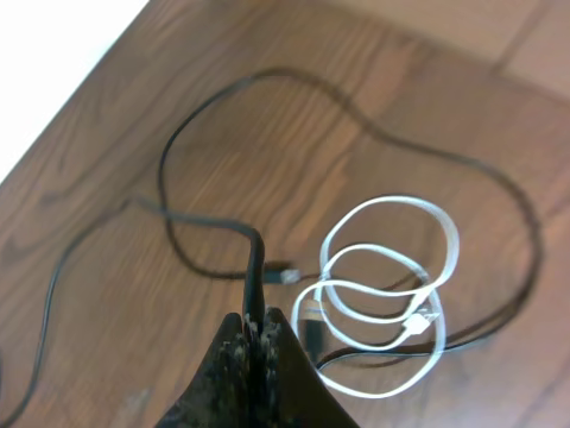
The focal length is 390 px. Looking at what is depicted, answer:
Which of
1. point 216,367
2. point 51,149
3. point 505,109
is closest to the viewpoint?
point 216,367

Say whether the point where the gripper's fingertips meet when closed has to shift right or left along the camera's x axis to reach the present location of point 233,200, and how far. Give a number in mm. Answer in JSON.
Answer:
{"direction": "left", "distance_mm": 46}

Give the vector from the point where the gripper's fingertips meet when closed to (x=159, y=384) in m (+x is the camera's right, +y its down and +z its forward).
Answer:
(-0.113, 0.133, 0.273)

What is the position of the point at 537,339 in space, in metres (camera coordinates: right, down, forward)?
(0.210, 0.105, 0.342)

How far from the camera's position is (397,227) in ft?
1.249

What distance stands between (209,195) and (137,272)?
11.4 cm

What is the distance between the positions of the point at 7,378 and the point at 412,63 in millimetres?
553

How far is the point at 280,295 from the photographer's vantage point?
1.234ft

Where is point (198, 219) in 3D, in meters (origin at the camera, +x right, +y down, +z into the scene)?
(-0.093, 0.006, 0.409)

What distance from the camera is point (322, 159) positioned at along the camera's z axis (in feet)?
1.345

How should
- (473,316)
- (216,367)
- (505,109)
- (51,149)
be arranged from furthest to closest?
(51,149)
(505,109)
(473,316)
(216,367)

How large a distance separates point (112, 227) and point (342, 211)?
0.832 ft

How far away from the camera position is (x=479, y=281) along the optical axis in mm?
360

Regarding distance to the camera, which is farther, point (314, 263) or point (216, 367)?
point (314, 263)

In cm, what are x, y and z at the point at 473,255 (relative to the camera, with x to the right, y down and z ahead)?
(16.9, 3.7, 36.6)

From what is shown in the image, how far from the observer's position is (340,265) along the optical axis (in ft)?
1.241

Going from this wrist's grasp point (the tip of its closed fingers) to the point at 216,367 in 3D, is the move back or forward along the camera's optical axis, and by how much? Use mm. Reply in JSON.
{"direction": "back", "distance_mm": 28}

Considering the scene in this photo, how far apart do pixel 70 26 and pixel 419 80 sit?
15.69 inches

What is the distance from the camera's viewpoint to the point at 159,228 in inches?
16.21

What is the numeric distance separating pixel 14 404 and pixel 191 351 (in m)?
0.203

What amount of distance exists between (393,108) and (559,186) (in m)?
0.166

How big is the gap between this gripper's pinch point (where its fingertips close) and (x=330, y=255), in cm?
29.3

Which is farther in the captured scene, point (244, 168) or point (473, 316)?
point (244, 168)

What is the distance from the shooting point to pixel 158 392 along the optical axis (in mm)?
365

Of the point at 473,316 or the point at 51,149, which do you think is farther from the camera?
the point at 51,149

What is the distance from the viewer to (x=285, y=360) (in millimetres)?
71

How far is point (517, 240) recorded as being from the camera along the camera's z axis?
0.365 m
